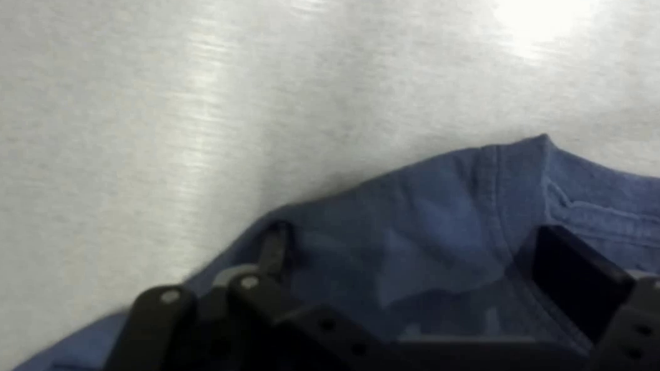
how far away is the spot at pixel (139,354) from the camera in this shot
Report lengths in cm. 9.0 cm.
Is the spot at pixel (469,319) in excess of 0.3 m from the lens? No.
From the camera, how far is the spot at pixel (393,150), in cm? 15.9 cm.
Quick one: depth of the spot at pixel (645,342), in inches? 3.5 in.
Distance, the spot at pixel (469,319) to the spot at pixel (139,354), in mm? 108 mm.
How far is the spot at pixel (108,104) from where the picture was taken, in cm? 15.9 cm.
